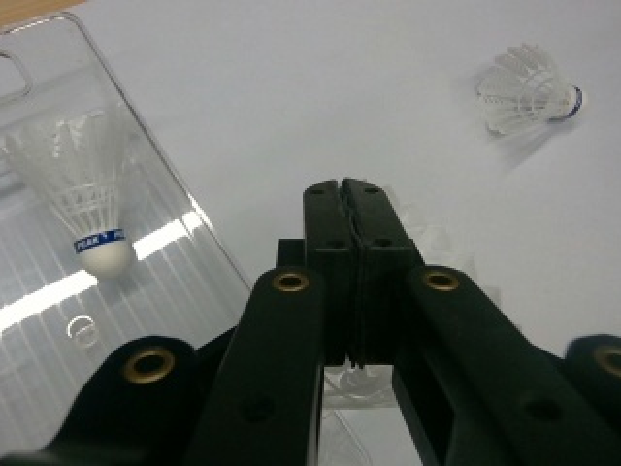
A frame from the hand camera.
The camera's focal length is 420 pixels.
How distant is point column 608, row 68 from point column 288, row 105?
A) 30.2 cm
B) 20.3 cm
A
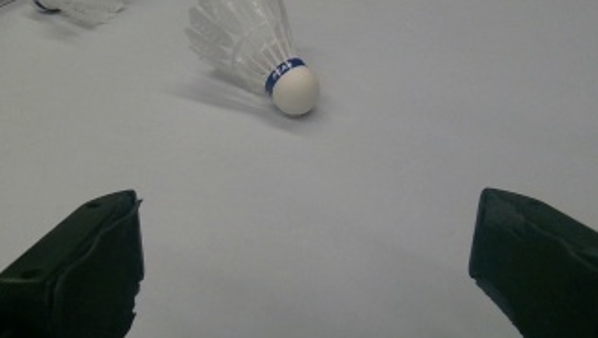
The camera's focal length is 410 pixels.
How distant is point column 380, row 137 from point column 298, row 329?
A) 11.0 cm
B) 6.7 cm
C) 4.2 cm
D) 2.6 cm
A
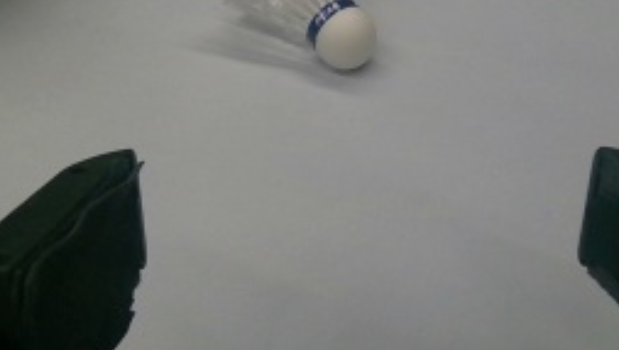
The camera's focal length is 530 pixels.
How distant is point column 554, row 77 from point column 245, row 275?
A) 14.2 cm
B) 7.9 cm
A
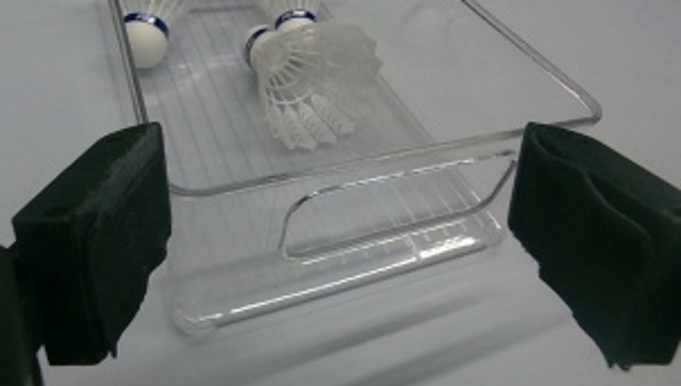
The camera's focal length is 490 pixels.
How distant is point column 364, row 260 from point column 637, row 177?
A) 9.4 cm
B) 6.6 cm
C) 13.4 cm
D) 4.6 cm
C
